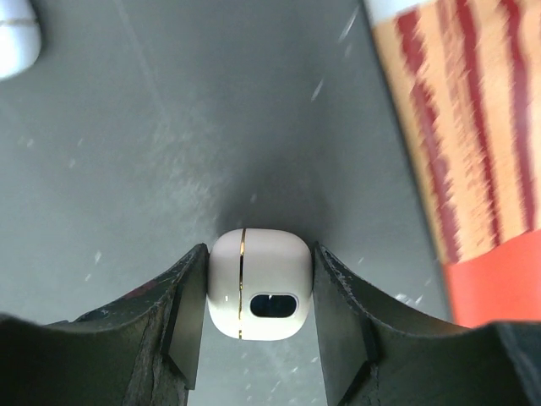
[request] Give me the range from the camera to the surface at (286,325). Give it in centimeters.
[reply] 14.0 centimeters
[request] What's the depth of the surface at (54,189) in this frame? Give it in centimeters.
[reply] 16.2 centimeters
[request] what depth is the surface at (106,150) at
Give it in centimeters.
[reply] 14.7 centimeters
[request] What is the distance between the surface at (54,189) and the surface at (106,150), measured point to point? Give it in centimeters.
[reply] 4.1 centimeters
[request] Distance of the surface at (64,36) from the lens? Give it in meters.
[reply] 0.126 meters
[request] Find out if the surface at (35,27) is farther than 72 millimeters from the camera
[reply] yes
